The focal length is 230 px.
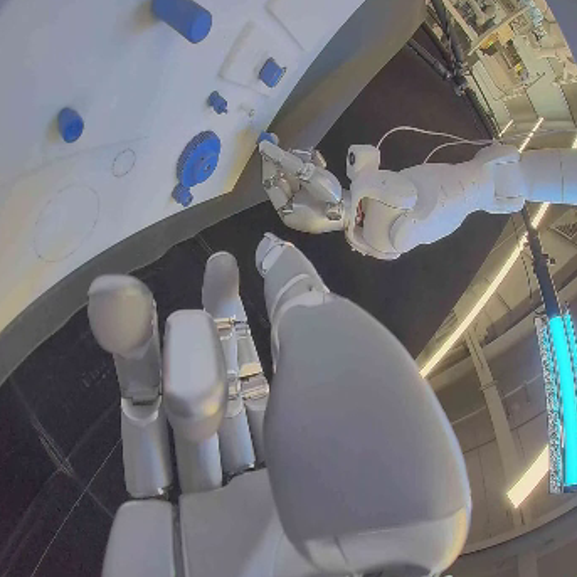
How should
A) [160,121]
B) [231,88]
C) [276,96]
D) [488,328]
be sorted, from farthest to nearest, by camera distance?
1. [488,328]
2. [276,96]
3. [231,88]
4. [160,121]

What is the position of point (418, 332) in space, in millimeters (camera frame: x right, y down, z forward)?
(771, 190, 1206)

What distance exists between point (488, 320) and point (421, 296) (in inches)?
100.44

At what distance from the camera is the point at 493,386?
1.66 metres

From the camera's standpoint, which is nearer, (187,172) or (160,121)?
(160,121)

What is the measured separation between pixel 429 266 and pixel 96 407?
1600 millimetres

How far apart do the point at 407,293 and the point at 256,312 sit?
2.799ft

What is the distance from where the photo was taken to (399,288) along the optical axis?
1182 millimetres

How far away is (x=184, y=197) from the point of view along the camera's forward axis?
0.860ft

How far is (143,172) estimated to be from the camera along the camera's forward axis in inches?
7.50

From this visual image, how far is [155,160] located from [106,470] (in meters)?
0.71

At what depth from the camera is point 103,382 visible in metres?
0.55

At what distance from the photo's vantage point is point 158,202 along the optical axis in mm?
249

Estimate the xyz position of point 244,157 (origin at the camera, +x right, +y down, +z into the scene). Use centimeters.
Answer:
(-7.5, -18.3, 37.0)

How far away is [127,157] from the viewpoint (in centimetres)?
15.8

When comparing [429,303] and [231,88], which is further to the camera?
[429,303]

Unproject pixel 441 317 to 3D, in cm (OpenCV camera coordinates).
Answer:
(93.0, 11.3, 118.7)

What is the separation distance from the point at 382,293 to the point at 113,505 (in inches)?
54.01

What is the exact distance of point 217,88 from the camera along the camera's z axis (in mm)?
196

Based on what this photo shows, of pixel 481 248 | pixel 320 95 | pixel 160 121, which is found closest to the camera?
pixel 160 121

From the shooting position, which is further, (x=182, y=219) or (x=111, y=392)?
(x=111, y=392)

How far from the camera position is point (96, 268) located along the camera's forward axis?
0.21 metres

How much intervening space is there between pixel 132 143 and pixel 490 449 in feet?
10.47
